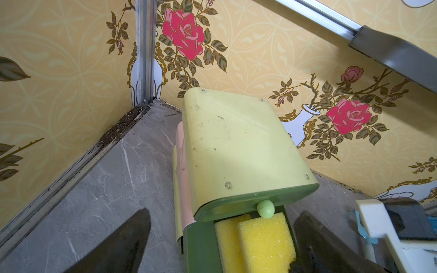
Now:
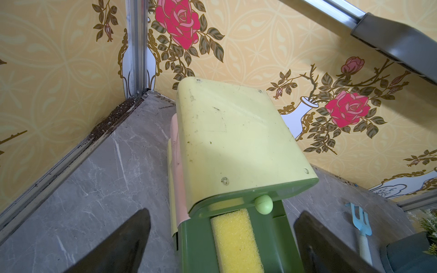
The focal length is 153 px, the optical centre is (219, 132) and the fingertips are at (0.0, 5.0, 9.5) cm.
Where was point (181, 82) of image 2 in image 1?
[187, 93]
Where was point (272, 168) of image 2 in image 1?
[273, 173]
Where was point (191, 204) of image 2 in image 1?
[197, 207]
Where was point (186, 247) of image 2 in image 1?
[190, 251]
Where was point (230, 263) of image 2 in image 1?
[234, 268]
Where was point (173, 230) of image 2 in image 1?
[178, 235]
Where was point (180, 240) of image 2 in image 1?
[185, 244]
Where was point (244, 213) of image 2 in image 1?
[247, 218]
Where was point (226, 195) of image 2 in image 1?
[229, 199]
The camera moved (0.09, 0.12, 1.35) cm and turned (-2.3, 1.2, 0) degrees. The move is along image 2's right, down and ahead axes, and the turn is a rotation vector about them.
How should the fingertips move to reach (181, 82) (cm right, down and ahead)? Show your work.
In image 1: (187, 93)
Lens distortion: small
Without the rotation = (187, 93) rotated by (2.3, -1.2, 0) degrees = (183, 86)
Shift in y = 86 - 82 = 4 px, too small to triangulate
Estimated depth ≈ 25.5 cm
Right of the camera ≈ -6.3 cm
Down from the camera ≈ -7.8 cm
From the fingertips = (right, down, depth) - fingertips = (-6.3, -7.8, 25.5) - (0.0, 5.0, 9.5) = (-6.3, -12.8, 16.0) cm
Between the fingers? no
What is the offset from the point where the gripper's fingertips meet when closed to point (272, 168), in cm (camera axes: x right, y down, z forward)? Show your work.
In image 1: (273, 173)
Lens distortion: small
Without the rotation = (273, 173) rotated by (2.3, -1.2, 0) degrees = (269, 166)
Shift in x = 269 - 272 = -3 px, too small to triangulate
Estimated depth ≈ 20.4 cm
Right of the camera ≈ 7.0 cm
Down from the camera ≈ 4.5 cm
From the fingertips = (right, down, depth) - fingertips = (7.0, 4.5, 20.4) - (0.0, 5.0, 9.5) = (7.0, -0.5, 10.9) cm
Between the fingers? no
